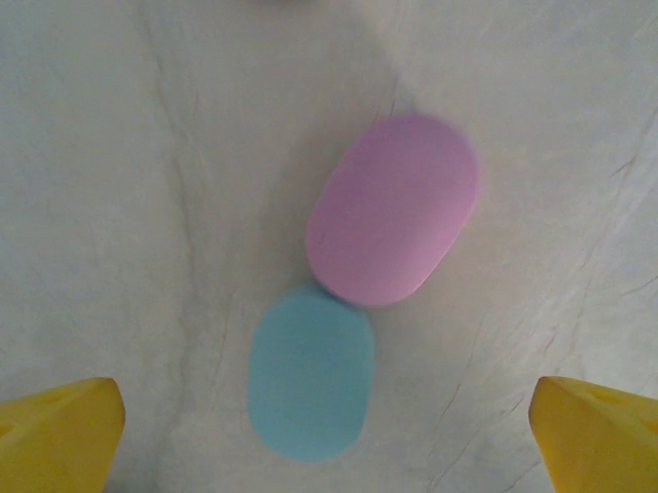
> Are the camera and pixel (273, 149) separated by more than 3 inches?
Yes
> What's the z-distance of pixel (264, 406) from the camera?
5.2 inches
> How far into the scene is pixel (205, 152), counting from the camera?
5.6 inches
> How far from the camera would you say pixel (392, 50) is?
5.1 inches
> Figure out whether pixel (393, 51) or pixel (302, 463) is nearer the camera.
Pixel (393, 51)
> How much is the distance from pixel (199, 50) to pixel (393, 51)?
2.5 inches
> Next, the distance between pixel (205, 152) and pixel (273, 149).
1.0 inches
